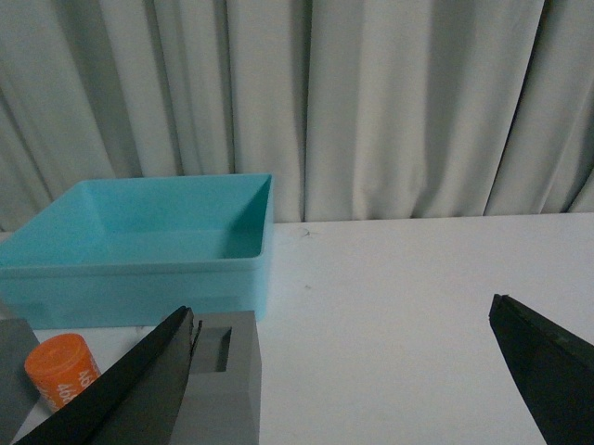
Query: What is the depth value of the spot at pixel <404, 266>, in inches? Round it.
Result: 21 inches, roughly.
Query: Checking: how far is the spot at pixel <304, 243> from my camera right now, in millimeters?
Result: The depth is 601 millimeters.
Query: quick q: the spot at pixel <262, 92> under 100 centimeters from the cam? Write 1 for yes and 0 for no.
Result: 1
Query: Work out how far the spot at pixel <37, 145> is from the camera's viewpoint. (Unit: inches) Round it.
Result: Looks like 22 inches.
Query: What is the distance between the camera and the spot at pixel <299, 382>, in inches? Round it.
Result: Depth: 15 inches.
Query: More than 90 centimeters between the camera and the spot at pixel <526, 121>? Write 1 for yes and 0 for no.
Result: 0
